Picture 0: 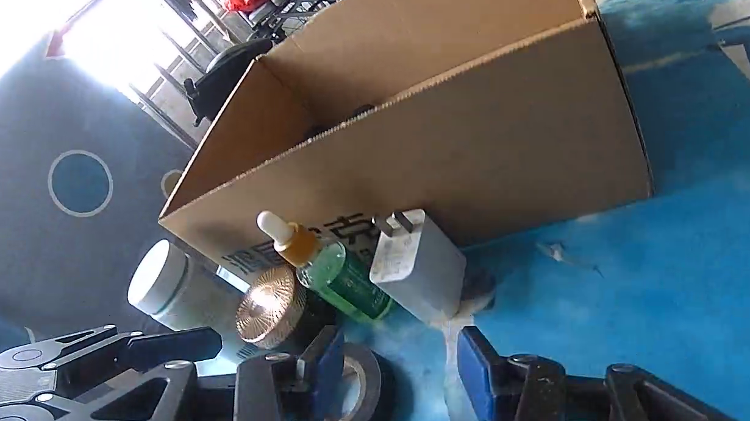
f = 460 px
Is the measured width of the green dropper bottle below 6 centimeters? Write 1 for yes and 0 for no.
1
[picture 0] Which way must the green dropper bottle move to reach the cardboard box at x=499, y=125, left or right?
Right
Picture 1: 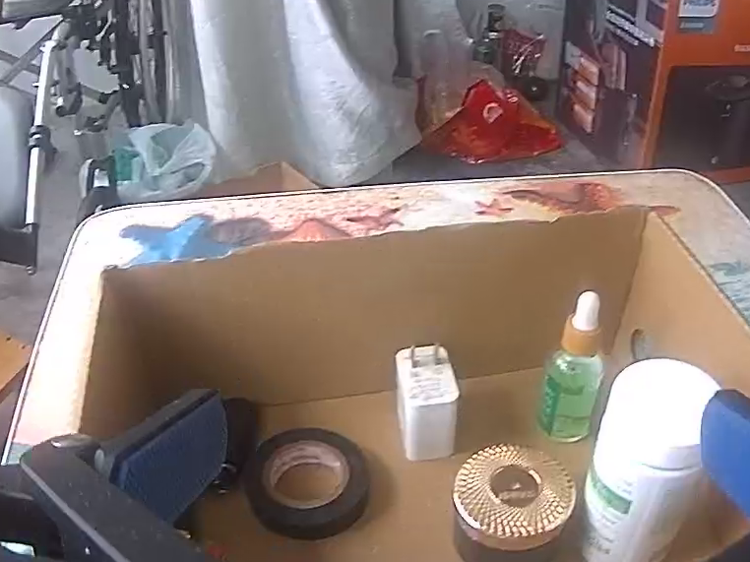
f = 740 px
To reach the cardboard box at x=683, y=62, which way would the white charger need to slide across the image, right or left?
Right
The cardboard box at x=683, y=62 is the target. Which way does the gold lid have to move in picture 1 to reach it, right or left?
Right
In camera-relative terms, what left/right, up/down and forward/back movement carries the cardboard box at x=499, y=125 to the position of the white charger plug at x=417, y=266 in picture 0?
Left 3.5 centimeters, down 6.5 centimeters, forward 3.3 centimeters
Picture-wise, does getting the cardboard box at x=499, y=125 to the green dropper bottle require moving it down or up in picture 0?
Down
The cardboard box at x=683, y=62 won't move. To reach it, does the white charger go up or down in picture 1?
Up
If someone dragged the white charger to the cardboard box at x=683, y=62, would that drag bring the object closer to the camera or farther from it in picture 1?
Farther
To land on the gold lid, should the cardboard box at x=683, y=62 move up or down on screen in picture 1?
Down
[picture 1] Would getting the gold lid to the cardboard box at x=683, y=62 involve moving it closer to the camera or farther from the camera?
Farther
